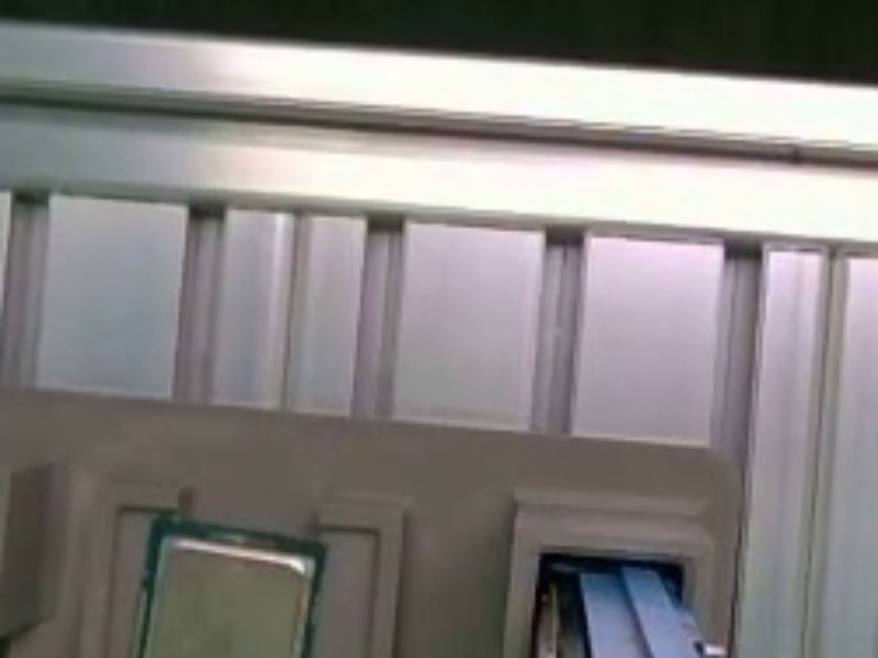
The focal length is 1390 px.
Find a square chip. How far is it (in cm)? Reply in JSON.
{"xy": [225, 624], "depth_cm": 28.1}
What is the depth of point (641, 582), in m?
0.246
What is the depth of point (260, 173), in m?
0.303
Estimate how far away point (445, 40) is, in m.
1.137
